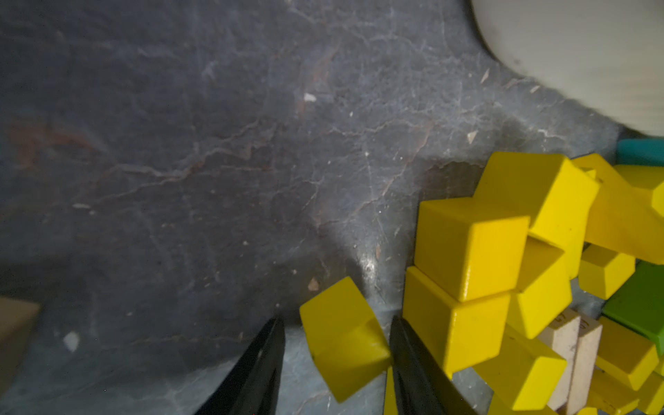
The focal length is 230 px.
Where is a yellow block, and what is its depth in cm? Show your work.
Pixel: (345, 345)
Opposite edges: (312, 358), (377, 319)
Apparent span = sqrt((377 - 312)^2 + (358 - 319)^2) = 76 px
Actual span: about 2.4 cm
Depth = focal length * actual span / apparent span = 230 * 2.4 / 76 = 7.3 cm
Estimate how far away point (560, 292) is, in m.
0.107
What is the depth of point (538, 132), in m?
0.120
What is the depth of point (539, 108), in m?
0.116
